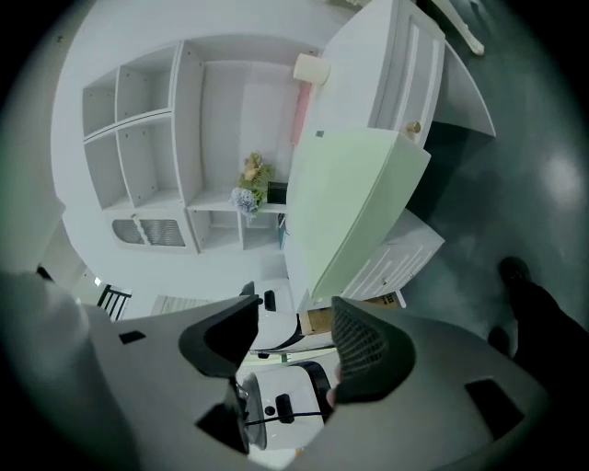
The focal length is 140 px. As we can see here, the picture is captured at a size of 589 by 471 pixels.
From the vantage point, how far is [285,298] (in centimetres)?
95.4

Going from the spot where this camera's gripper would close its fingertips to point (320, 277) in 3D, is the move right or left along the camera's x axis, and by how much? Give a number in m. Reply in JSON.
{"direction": "right", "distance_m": 0.039}

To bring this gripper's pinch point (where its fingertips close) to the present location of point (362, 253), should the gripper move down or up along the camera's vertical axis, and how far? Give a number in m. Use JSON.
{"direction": "up", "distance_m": 0.028}

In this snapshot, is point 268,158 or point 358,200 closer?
point 358,200

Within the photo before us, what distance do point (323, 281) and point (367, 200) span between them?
0.125 m

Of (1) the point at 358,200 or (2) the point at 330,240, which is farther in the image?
(2) the point at 330,240

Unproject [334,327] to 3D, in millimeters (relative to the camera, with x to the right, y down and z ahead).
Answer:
(27, 69, 88)

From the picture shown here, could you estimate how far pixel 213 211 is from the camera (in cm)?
79.6

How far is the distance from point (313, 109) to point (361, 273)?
1.933 feet

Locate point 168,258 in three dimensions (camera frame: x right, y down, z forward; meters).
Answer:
(-1.136, 0.234, 0.975)

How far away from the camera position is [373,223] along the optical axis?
13.0cm

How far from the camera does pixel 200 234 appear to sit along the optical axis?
67.1 centimetres

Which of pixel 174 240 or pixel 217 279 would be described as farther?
pixel 217 279

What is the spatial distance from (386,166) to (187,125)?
731mm

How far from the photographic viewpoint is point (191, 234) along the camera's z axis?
606mm

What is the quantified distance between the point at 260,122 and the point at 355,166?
2.273 ft

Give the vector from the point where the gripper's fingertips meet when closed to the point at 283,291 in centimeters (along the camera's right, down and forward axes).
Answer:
(-9.1, 38.8, 89.7)

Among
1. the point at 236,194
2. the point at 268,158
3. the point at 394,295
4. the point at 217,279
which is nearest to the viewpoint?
the point at 236,194

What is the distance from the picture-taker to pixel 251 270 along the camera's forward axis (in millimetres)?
1242

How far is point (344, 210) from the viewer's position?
143 millimetres

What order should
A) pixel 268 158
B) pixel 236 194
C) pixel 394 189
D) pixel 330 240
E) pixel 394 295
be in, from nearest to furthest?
1. pixel 394 189
2. pixel 330 240
3. pixel 236 194
4. pixel 268 158
5. pixel 394 295

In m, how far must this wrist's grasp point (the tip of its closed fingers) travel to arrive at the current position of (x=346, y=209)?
0.103

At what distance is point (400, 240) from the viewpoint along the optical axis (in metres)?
0.413

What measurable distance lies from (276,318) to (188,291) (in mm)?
1211

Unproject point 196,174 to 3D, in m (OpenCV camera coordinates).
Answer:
(-0.512, -0.298, 0.593)

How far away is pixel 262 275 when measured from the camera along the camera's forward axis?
1.310 meters

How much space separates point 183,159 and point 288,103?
54.4 cm
